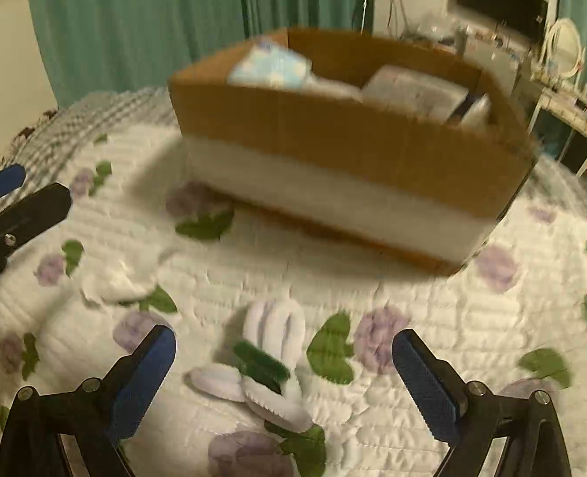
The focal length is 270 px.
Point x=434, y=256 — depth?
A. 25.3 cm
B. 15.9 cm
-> B
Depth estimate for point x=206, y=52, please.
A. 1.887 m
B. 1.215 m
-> B
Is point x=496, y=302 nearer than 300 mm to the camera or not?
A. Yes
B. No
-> A
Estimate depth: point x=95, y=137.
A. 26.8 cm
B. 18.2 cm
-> A
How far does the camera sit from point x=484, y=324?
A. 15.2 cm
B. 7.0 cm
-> A
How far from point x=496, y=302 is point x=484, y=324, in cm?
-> 2.3 cm
